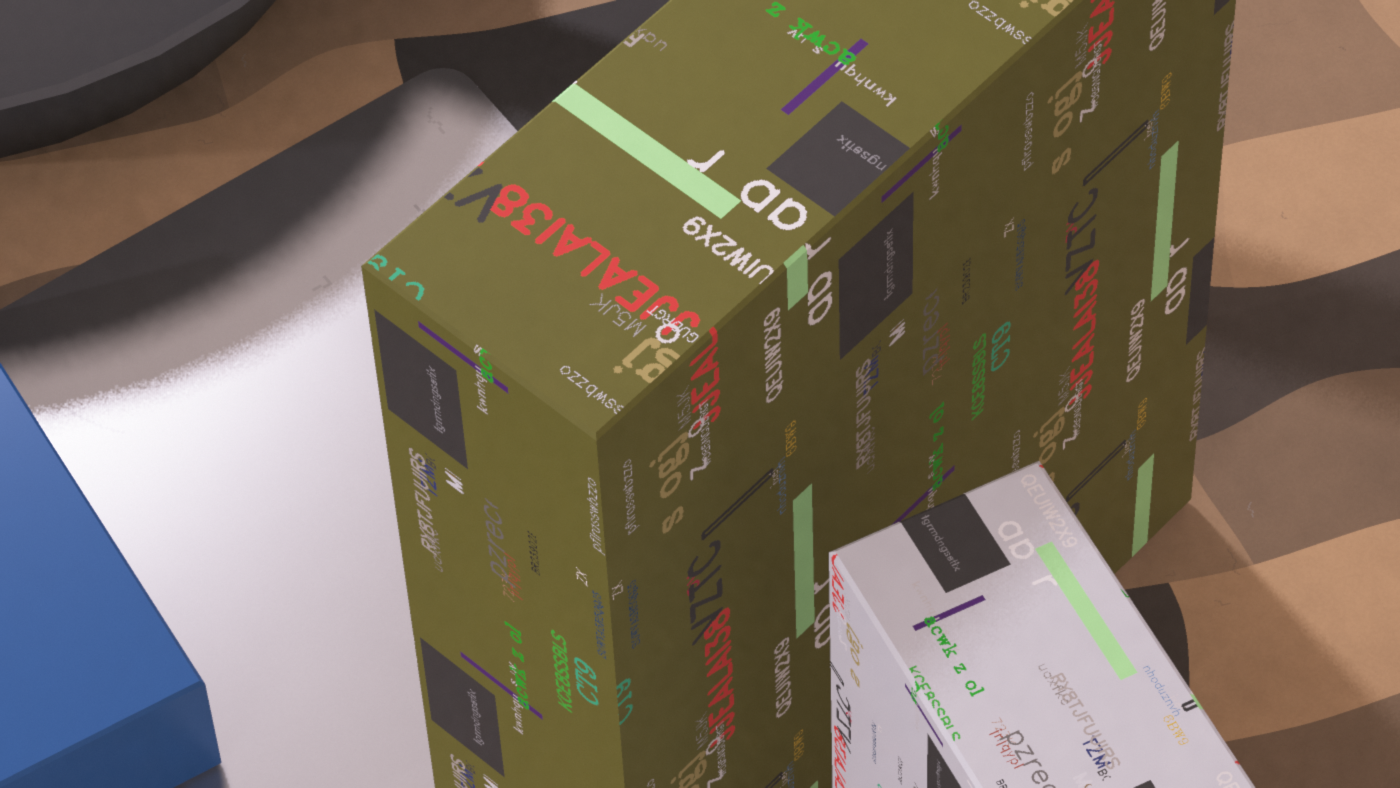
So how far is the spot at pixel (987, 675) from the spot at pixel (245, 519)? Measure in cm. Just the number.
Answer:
27.4
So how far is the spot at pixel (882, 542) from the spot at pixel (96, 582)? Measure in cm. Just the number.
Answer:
22.9
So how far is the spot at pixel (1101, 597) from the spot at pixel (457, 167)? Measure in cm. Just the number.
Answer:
31.4
